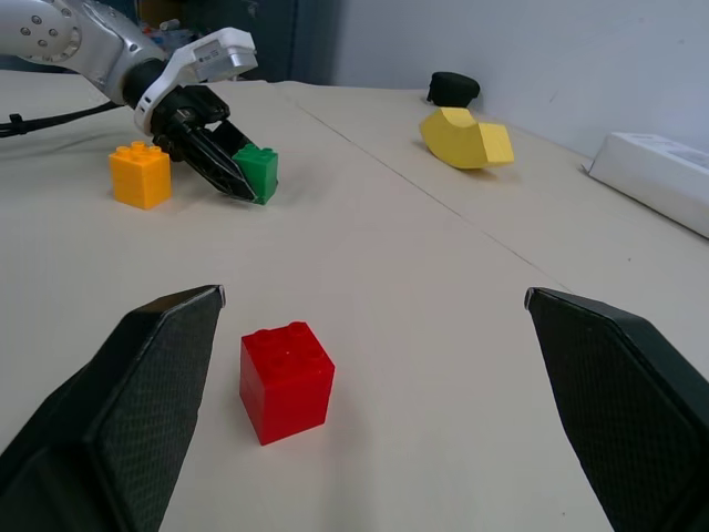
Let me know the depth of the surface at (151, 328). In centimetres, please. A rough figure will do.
Roughly 7 cm from the viewpoint.
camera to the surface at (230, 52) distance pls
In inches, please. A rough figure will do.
13 in or so.
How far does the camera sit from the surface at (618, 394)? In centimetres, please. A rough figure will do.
About 7 cm.
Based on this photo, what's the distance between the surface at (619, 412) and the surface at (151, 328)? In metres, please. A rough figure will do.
Just about 0.08 m.
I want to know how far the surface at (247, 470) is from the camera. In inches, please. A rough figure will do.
Roughly 7 in.
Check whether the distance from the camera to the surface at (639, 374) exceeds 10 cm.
no
